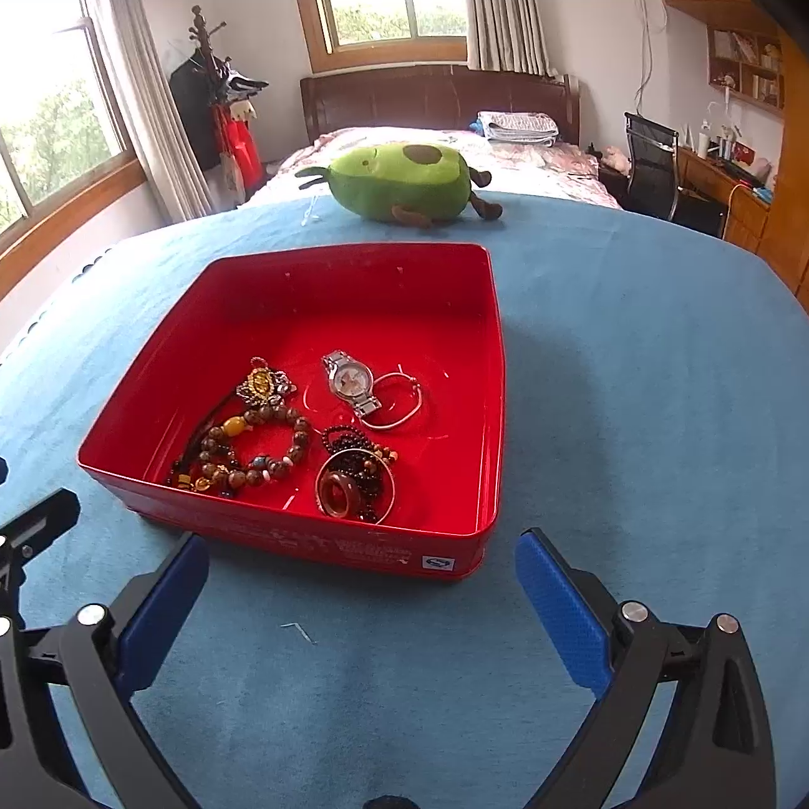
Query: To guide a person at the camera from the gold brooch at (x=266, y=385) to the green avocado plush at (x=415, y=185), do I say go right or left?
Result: Right
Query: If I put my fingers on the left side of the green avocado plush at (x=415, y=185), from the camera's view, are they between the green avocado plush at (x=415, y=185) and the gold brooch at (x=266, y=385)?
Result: Yes
